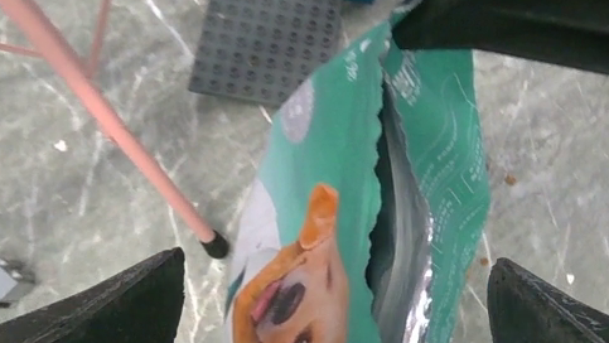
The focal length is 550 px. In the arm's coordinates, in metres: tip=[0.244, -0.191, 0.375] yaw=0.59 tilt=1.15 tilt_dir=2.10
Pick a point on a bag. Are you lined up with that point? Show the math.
Bag: at (368, 228)
Where the gripper would land if it went straight down: (294, 319)
Error right in the picture ≈ 0.010 m
Error up in the picture ≈ 0.011 m
Picture right, in the arm's axes = (cos(yaw), sin(yaw)) = (cos(0.59), sin(0.59)) = (0.831, 0.556)
Picture up, in the arm's axes = (-sin(yaw), cos(yaw)) = (-0.556, 0.831)
Move = error right × picture right + error up × picture up = 0.010 × (0.831, 0.556) + 0.011 × (-0.556, 0.831) = (0.002, 0.015) m
Goal = tip + move = (0.244, -0.191) + (0.002, 0.015) = (0.246, -0.176) m
Distance to move = √(0.002² + 0.015²) = 0.015 m
Lined up (within 0.02 m)? 0.015 < 0.02, so yes
